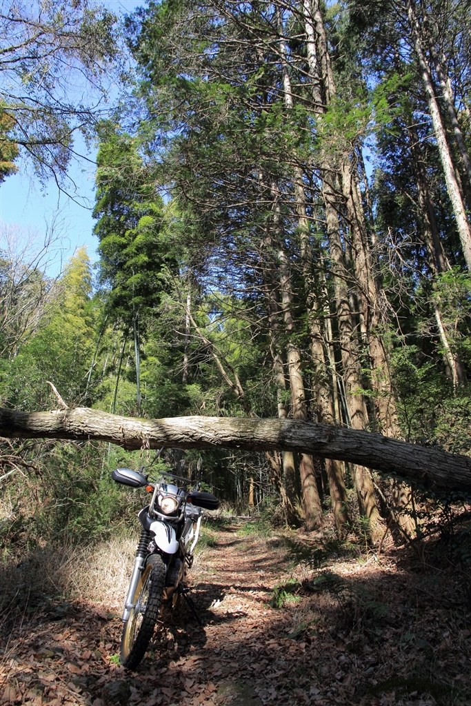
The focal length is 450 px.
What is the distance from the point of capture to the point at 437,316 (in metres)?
9.57

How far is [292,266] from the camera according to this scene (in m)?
7.62

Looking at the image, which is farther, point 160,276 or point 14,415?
point 160,276

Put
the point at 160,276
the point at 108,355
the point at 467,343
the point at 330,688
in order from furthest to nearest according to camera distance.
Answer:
the point at 108,355
the point at 160,276
the point at 467,343
the point at 330,688

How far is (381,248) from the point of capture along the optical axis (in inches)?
272

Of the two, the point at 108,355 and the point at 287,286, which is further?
the point at 108,355

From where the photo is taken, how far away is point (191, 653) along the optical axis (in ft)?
11.0

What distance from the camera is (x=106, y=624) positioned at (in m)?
3.65

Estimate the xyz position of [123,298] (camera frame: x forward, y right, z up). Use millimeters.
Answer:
(15234, -3837, 1848)

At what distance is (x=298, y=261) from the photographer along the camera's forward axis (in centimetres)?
852

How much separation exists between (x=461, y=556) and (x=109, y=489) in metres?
4.74

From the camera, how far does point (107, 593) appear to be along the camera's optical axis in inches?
166

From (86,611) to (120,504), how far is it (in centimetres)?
298

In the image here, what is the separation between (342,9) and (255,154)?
23.3 ft

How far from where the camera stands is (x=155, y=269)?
49.1 feet

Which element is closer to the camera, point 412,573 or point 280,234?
point 412,573

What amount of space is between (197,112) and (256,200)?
173cm

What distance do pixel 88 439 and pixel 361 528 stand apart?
417 centimetres

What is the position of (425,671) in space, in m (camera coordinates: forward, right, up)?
(2.54, 1.08, -1.81)

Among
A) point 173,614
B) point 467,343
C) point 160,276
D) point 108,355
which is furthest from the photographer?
point 108,355

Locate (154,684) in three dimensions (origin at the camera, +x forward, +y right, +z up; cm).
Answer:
(288, -52, -214)

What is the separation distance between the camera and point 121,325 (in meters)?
15.6

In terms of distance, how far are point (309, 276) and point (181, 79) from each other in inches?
170
